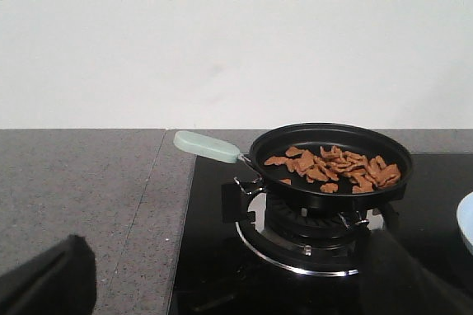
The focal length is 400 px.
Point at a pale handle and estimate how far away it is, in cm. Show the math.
Location: (194, 143)
Edge pixels: (174, 137), (238, 155)
Apparent size = sqrt((238 - 174)^2 + (155 - 137)^2) = 66 px
Physical size: about 6.3 cm
Depth = focal length * physical size / apparent size = 400 * 6.3 / 66 = 38.2 cm
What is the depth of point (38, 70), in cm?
64.1
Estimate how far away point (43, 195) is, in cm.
51.7
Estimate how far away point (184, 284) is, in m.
0.379
